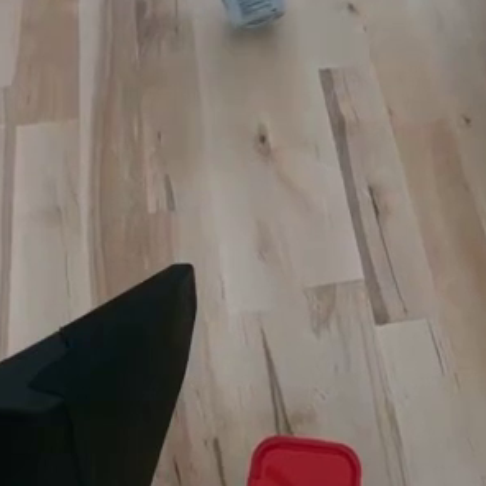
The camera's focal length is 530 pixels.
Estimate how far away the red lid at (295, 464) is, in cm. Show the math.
Actual span ≈ 4.5 cm
Endpoints: (252, 464), (358, 464)
Span in the image = 358 − 252 = 106 px
Distance = focal length × actual span ÷ span in the image = 530 × 4.5 ÷ 106 = 22.5 cm
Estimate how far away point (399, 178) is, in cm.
37.6
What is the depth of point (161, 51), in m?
0.41
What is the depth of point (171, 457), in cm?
29.8
